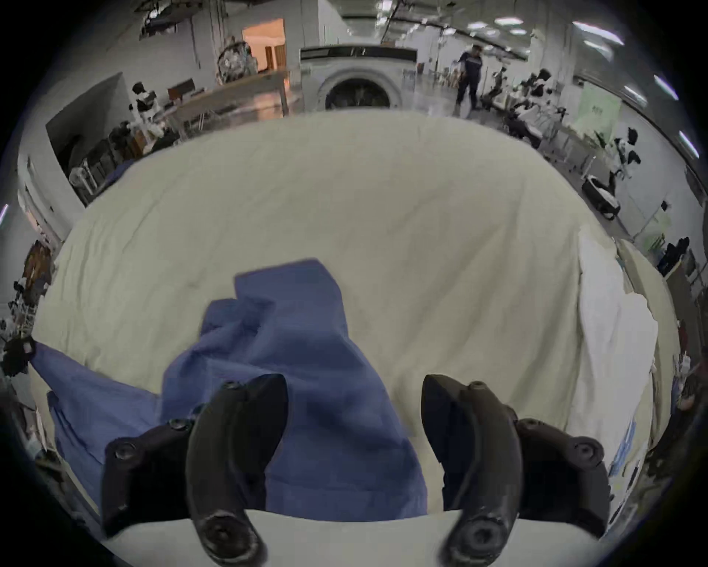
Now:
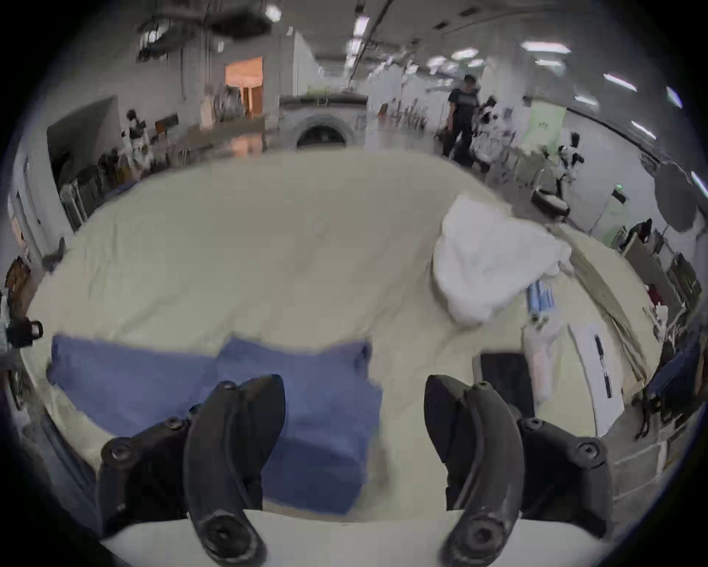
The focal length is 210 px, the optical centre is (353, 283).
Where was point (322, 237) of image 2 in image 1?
[389, 388]
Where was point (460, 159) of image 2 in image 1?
[508, 130]
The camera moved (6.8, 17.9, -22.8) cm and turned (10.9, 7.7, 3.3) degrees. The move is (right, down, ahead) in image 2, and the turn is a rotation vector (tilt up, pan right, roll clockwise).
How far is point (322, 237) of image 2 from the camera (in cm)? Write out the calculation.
Same point in image 1: (389, 388)
Lens distortion: too large to triangulate
Depth ≈ 35.2 cm
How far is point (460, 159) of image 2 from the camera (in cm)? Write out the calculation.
Same point in image 1: (508, 130)
Lens distortion: too large to triangulate
Depth ≈ 321.6 cm
